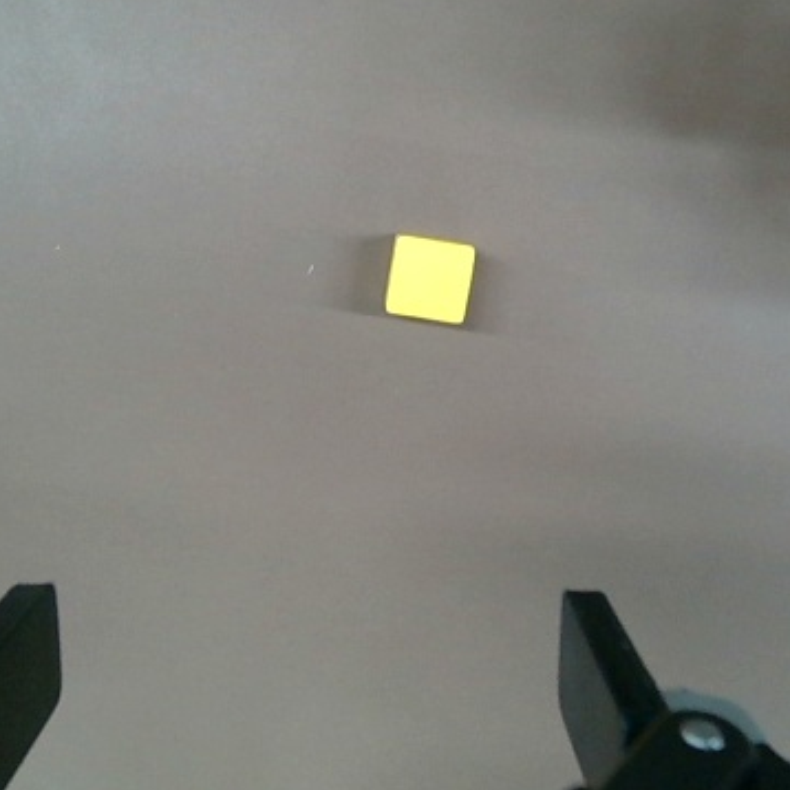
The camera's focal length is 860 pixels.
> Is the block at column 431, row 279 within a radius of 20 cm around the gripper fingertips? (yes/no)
no
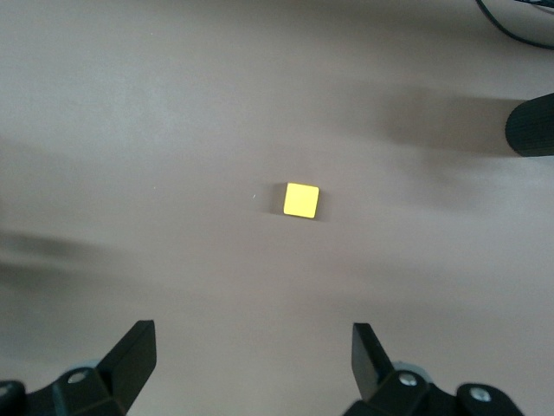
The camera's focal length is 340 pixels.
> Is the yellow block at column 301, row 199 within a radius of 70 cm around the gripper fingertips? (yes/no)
yes
